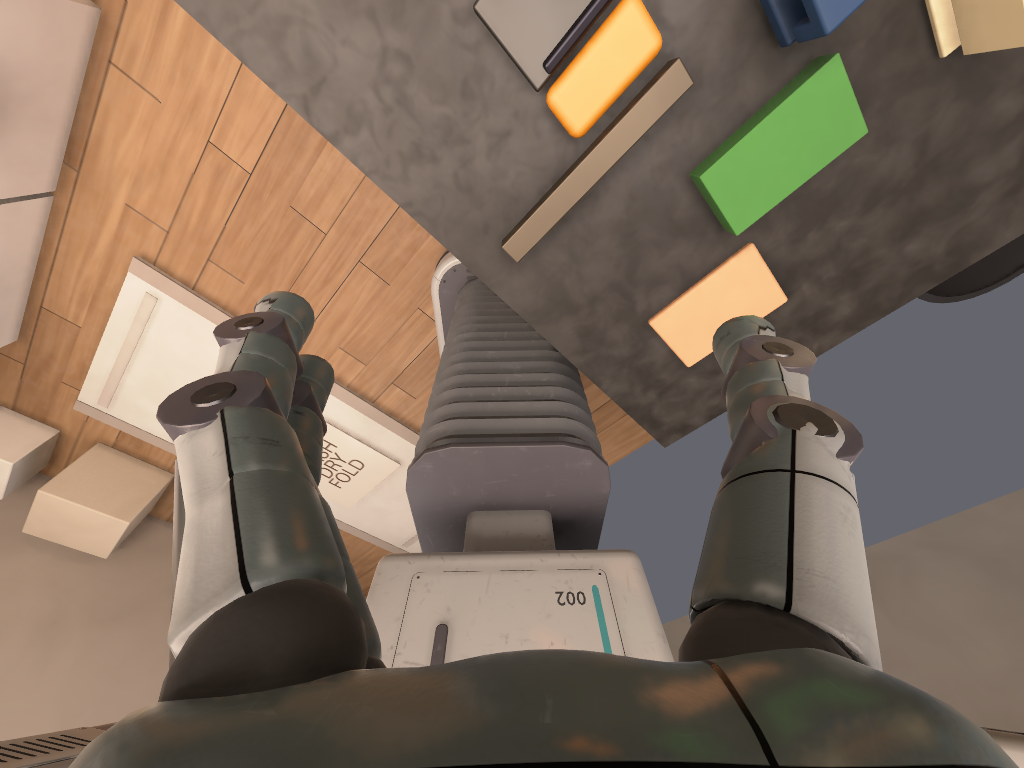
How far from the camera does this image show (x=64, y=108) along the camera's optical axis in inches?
41.45

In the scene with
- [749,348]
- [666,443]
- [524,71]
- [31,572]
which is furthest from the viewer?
[31,572]

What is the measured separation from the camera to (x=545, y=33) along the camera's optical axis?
12.37 inches

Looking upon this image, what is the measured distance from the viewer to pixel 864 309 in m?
0.478

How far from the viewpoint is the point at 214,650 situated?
36mm

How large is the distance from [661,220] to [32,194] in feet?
6.153

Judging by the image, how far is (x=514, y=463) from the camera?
0.545 m

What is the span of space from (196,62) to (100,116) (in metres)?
0.360

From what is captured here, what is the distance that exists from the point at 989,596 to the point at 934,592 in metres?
0.205

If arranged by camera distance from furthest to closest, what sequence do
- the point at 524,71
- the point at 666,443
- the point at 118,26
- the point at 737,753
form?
the point at 118,26, the point at 666,443, the point at 524,71, the point at 737,753

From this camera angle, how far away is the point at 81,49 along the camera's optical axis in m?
0.988

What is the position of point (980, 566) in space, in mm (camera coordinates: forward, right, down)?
(2081, 2622, 1021)

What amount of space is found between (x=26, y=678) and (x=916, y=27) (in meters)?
3.134

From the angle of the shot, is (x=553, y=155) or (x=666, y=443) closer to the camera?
(x=553, y=155)

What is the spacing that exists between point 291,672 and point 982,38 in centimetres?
56.4

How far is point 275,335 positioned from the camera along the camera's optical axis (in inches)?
3.74

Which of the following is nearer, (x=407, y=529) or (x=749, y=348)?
(x=749, y=348)

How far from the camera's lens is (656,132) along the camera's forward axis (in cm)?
36.6

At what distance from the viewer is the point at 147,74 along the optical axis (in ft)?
3.410

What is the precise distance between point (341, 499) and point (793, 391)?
90.93 inches

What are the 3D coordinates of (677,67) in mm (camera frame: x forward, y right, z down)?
(318, 142, -271)

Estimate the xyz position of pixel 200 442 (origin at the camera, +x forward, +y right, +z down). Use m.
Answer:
(0.061, -0.051, 0.010)

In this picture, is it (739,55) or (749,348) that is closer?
(749,348)
